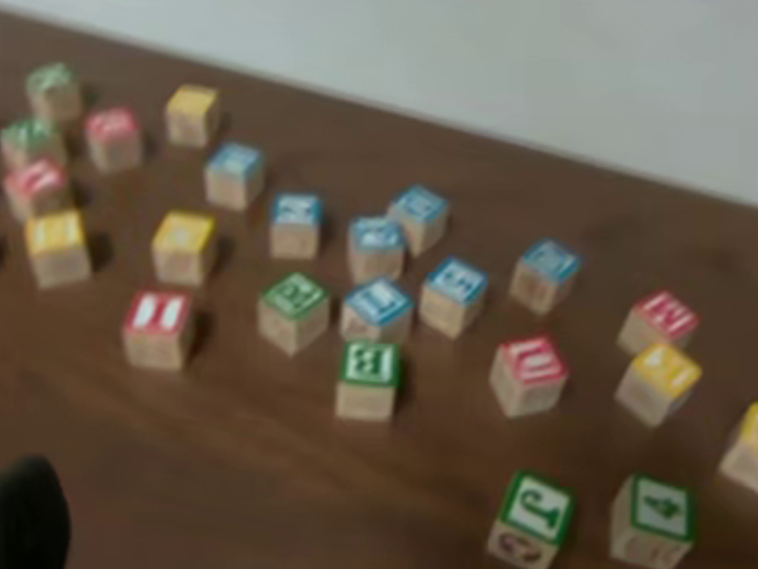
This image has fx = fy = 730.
1. Locate the yellow block at pixel 56,230 first; is the yellow-topped cube at pixel 663,375 on its left or right side in the image?
Right.
2. Is the gripper opening of 0.06 m too narrow to fit around the yellow-topped cube at pixel 663,375?
Nope.
3. Given the yellow-topped cube at pixel 663,375, is the yellow block at pixel 56,230 down or up from it in the picture?
Up.
